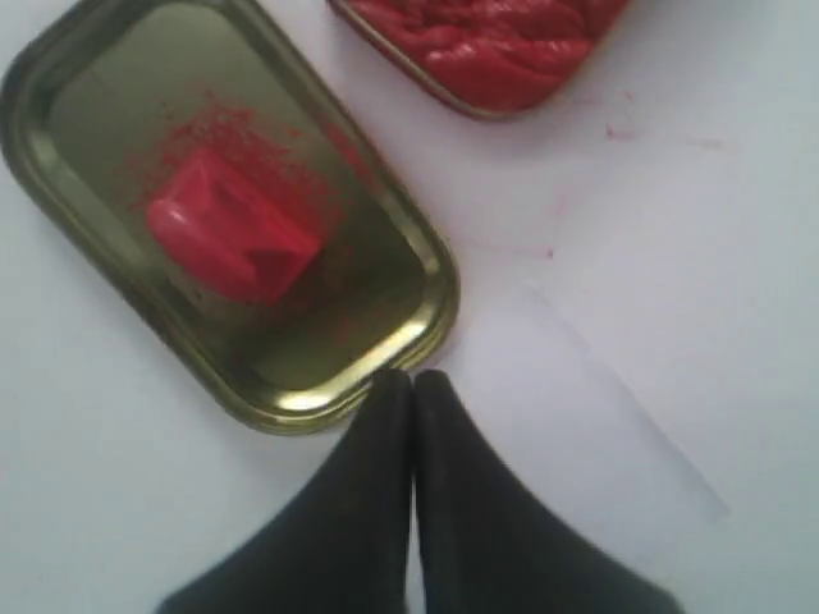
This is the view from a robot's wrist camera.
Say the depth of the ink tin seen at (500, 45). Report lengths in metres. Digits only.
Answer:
0.181
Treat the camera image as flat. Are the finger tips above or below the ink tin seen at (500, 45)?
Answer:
below
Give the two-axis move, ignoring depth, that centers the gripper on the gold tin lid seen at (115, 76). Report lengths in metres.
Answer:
left by 0.085 and up by 0.061
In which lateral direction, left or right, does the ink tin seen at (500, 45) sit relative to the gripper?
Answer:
right
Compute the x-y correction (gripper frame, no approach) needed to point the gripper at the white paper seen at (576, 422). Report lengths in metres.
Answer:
right by 0.056 and down by 0.045
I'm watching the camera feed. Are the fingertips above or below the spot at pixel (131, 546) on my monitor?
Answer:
above
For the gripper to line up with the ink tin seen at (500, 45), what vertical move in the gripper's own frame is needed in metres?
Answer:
up by 0.070
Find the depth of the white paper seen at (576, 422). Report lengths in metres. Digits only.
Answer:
0.206
